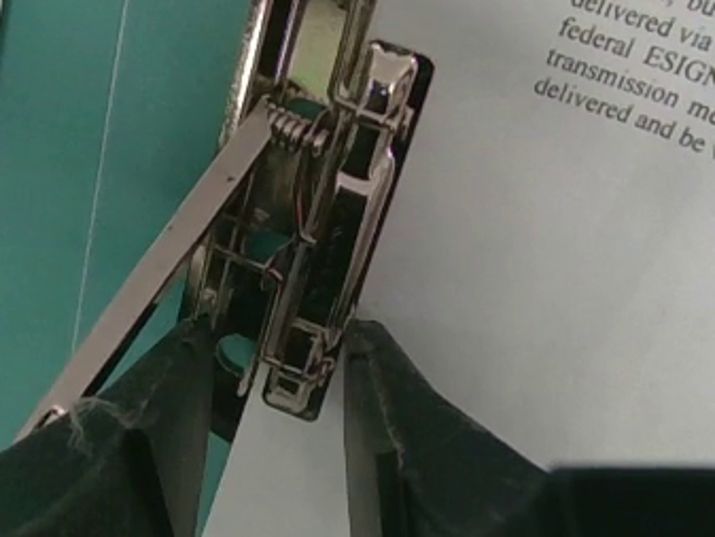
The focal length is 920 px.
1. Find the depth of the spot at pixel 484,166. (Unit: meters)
That's 0.138 m.
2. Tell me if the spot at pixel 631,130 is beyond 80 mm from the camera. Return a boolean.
true
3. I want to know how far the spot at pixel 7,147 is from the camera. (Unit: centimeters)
That's 15.8 cm.
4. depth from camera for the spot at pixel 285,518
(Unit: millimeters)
Around 180 mm.
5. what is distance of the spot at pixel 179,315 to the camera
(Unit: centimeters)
The depth is 16.0 cm.
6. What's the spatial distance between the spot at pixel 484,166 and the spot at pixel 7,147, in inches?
Roughly 3.3 in in a straight line.
